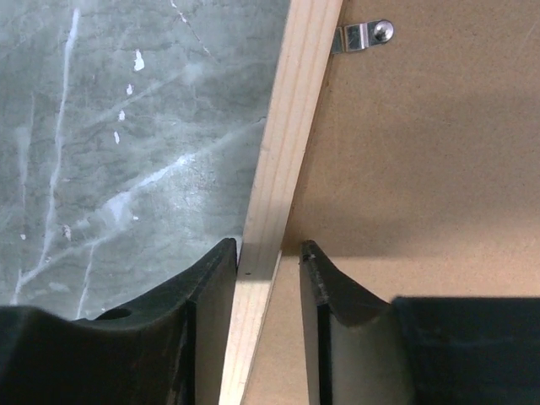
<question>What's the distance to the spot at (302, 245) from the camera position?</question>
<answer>0.134 meters.</answer>
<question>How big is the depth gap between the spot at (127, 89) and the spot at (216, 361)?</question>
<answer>0.036 meters.</answer>
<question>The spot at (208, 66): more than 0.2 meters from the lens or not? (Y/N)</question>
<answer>N.</answer>
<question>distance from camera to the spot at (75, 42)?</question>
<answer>0.128 meters.</answer>
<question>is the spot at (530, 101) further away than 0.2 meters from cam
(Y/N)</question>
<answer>N.</answer>
